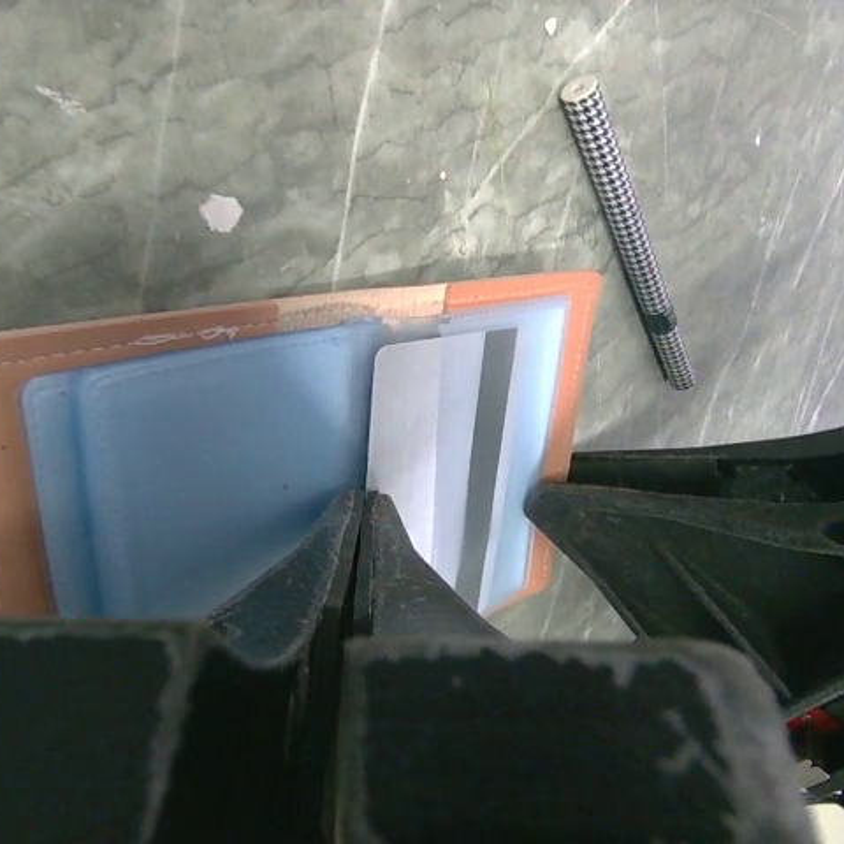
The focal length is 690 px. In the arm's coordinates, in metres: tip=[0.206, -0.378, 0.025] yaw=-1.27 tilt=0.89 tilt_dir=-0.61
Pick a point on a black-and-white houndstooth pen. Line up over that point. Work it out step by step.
Black-and-white houndstooth pen: at (581, 97)
Where the gripper would land: (347, 487)
Offset right in the picture ~ 0.068 m
Offset up in the picture ~ 0.086 m
Picture right, in the arm's axes = (cos(yaw), sin(yaw)) = (cos(-1.27), sin(-1.27)) = (0.296, -0.955)
Picture up, in the arm's axes = (-sin(yaw), cos(yaw)) = (0.955, 0.296)
Move = offset right * picture right + offset up * picture up = 0.068 * (0.296, -0.955) + 0.086 * (0.955, 0.296) = (0.102, -0.039) m
Target = tip + move = (0.206, -0.378) + (0.102, -0.039) = (0.308, -0.417) m
Distance to move = sqrt(0.102**2 + (-0.039)**2) = 0.109 m
Lined up before the move (within 0.02 m)? 0.109 >= 0.02, so no
